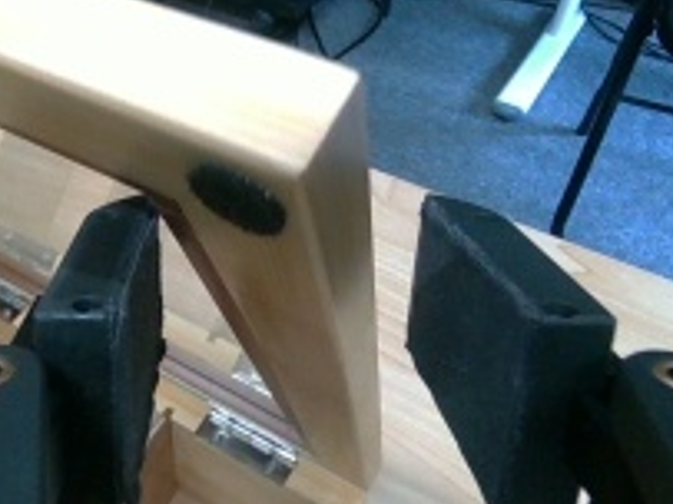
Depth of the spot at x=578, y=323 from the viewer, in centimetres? approximately 7.6 centimetres
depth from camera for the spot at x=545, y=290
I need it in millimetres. approximately 81 millimetres
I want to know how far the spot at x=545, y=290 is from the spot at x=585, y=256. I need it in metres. approximately 0.403 metres
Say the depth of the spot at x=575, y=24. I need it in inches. approximately 69.5 inches
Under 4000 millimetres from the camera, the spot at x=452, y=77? yes
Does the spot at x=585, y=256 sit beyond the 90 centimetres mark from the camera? no
